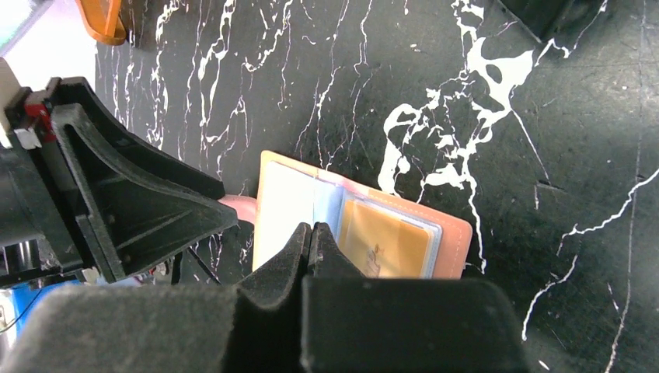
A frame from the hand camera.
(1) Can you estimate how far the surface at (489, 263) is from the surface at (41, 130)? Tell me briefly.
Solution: Looks like 218 millimetres.
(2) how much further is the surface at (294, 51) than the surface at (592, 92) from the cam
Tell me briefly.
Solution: Estimated 103 millimetres.
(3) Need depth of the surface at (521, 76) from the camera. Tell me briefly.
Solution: Roughly 136 millimetres.
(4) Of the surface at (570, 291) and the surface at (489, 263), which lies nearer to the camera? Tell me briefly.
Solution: the surface at (570, 291)
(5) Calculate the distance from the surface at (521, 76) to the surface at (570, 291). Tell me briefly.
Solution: ~89 millimetres
